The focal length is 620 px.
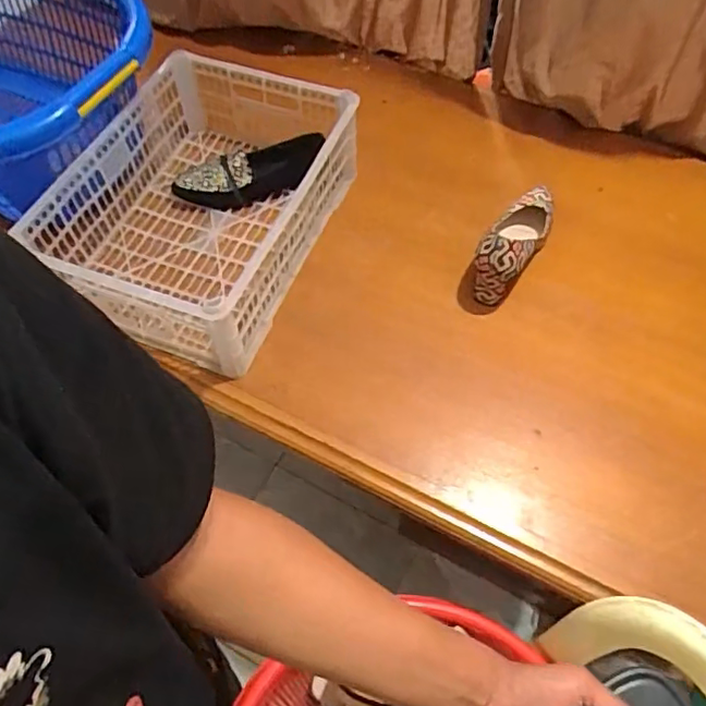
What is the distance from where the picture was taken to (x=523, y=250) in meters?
0.82

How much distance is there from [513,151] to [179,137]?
56.0cm

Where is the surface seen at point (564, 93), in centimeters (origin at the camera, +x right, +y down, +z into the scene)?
(34.0, -41.6, 99.5)

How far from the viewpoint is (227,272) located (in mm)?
919

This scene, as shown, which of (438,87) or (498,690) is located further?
(438,87)

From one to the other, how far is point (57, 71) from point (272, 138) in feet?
1.42

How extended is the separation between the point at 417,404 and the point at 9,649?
2.021 ft

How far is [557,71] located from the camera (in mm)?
944

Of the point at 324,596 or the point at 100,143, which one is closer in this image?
the point at 324,596

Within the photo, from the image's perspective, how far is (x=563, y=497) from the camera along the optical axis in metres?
0.74

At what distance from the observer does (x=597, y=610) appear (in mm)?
655

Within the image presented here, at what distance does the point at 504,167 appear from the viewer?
100.6 cm

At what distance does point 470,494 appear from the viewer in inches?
28.98

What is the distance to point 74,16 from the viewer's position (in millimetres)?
1015

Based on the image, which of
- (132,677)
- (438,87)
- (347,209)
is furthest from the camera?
(438,87)

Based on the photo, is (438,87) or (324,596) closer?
(324,596)

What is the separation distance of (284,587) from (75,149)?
29.90 inches

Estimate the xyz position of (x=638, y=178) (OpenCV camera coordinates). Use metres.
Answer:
(0.462, -0.282, 1.002)

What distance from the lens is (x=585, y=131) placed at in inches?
41.33

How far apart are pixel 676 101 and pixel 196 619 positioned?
989mm

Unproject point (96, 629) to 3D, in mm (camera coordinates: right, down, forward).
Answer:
(-116, 125, 278)

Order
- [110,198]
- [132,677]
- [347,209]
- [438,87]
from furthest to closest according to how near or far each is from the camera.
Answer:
[438,87]
[347,209]
[110,198]
[132,677]

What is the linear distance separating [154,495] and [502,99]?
1004 mm
